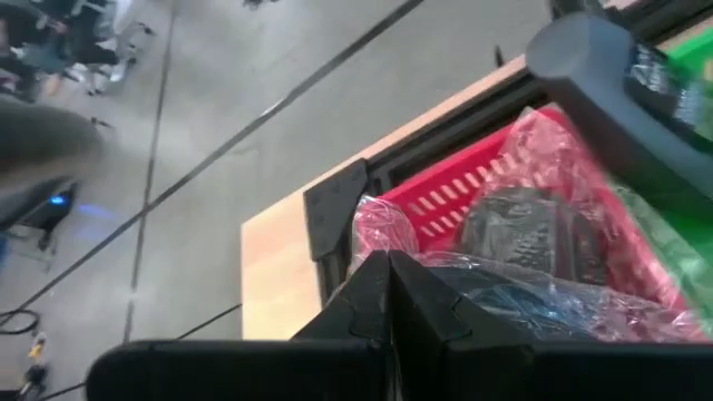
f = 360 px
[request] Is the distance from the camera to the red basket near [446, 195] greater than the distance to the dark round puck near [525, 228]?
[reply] yes
